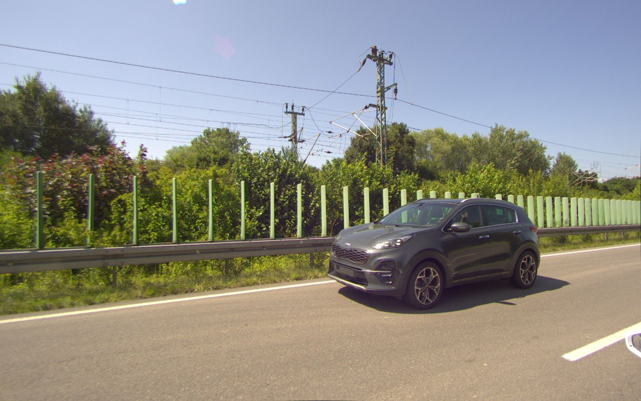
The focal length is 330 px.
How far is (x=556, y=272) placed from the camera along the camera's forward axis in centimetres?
671

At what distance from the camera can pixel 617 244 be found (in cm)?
1296

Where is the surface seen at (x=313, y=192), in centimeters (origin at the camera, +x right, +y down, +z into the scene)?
(-37, -41, 1330)

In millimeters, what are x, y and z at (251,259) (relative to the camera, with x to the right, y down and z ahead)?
(-2037, 1536, 9330)

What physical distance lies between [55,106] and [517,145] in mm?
72987

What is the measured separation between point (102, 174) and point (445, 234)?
874 cm

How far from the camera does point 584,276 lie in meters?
7.01

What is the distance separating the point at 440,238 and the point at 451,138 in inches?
2728

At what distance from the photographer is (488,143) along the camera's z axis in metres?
69.7

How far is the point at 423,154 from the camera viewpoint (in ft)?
224

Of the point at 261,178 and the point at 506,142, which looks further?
the point at 506,142

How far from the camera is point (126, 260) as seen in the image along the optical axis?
563 centimetres

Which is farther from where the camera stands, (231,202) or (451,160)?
(451,160)

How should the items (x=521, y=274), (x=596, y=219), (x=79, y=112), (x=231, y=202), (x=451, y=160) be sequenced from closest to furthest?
(x=521, y=274), (x=231, y=202), (x=596, y=219), (x=79, y=112), (x=451, y=160)

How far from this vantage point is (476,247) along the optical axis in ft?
17.8

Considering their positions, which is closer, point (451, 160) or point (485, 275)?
point (485, 275)

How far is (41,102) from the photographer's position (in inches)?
1174

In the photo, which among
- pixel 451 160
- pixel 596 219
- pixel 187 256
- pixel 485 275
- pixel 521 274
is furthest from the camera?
pixel 451 160

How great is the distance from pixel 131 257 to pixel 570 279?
8482 mm

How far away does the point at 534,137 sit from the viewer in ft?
247

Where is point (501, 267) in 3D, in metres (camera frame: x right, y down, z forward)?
(3.21, 1.11, 5.92)

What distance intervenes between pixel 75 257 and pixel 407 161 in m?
48.6

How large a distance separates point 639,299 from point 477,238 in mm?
2707
